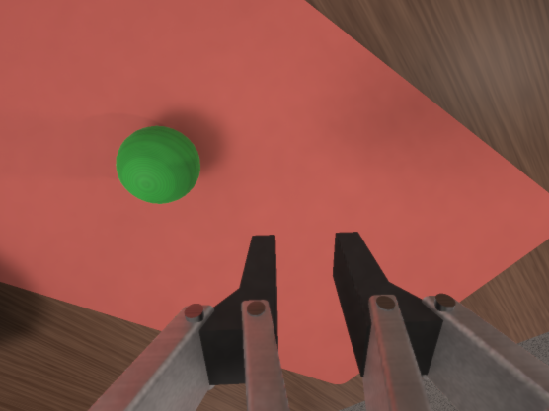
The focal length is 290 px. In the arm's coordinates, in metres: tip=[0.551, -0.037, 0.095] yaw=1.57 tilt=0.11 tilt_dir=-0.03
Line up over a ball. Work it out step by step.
Ball: pixel (158, 165)
Going straight down, the gripper lands at: (291, 158)
Gap right in the picture ≈ -0.067 m
Gap up in the picture ≈ 0.017 m, after correcting for the viewing angle (in raw pixels, the point is below the landing spot)
Picture right, in the arm's axes = (cos(yaw), sin(yaw)) = (cos(1.57), sin(1.57)) = (0.001, 1.000)
Picture up, in the arm's axes = (-sin(yaw), cos(yaw)) = (-1.000, 0.001)
Move = gap right × picture right + gap up × picture up = -0.067 × (0.001, 1.000) + 0.017 × (-1.000, 0.001) = (-0.017, -0.067) m
Target = tip + move = (0.551, -0.037) + (-0.017, -0.067) = (0.534, -0.104) m
Length of the move = √((-0.017)² + (-0.067)²) = 0.069 m
Lined up before moving (within 0.02 m)? 0.069 ≥ 0.02, so no
